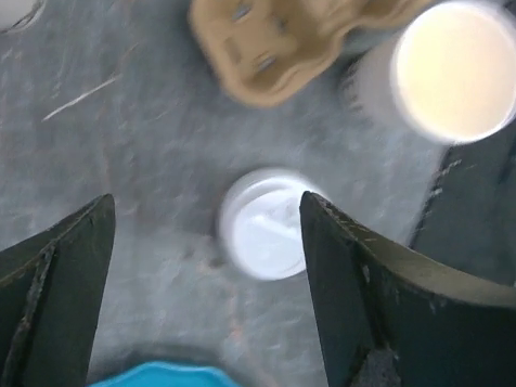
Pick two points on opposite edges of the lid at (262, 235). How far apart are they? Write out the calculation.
Real span ≈ 9.0 cm
Edge pixels: (253, 277), (277, 168)
Span in the image = sqrt((277 - 253)^2 + (277 - 168)^2) = 112 px
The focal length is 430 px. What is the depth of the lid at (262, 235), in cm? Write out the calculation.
Depth = focal length * real span / span in the image = 430 * 9.0 / 112 = 34.6 cm
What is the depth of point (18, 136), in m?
0.340
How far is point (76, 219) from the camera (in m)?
0.117
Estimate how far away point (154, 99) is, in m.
0.350
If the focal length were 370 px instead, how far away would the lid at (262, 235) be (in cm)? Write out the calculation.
Depth = focal length * real span / span in the image = 370 * 9.0 / 112 = 29.7 cm
